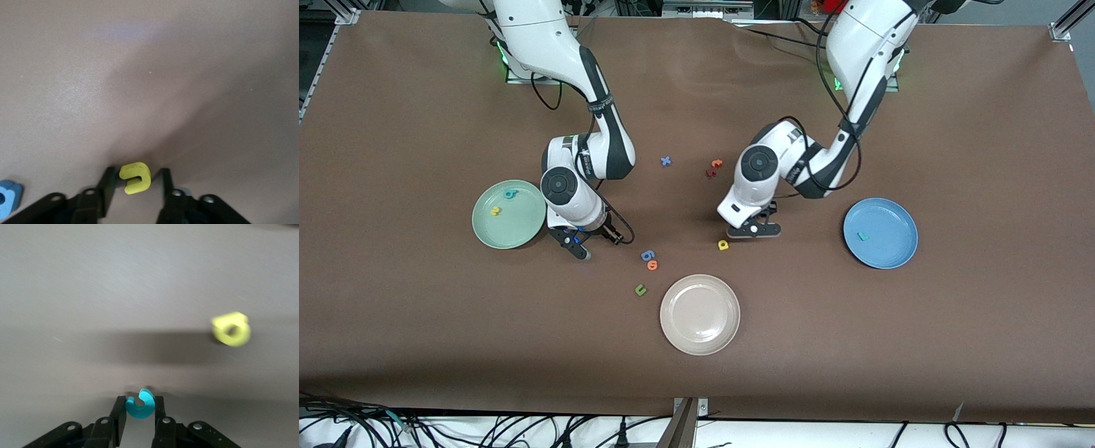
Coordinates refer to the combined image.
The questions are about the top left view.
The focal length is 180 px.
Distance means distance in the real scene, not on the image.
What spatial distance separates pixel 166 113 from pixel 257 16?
9.8 cm

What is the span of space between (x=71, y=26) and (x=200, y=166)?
0.151 meters

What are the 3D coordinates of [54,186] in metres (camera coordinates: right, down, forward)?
(-0.085, 0.066, 0.158)

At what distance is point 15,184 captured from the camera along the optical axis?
15.7 cm

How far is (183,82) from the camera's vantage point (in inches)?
5.53

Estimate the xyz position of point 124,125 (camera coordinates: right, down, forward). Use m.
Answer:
(-0.021, 0.011, 0.147)

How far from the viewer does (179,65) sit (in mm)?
138

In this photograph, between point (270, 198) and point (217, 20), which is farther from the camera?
point (270, 198)

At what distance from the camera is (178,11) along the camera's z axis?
131 mm

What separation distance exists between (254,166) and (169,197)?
8.5 centimetres

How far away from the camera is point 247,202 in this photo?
158 mm

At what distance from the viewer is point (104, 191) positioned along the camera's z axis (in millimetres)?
129

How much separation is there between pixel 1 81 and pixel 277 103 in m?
0.220

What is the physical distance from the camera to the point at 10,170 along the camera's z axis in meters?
0.156

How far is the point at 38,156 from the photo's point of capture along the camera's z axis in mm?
153

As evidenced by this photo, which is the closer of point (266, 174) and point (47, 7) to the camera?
point (47, 7)
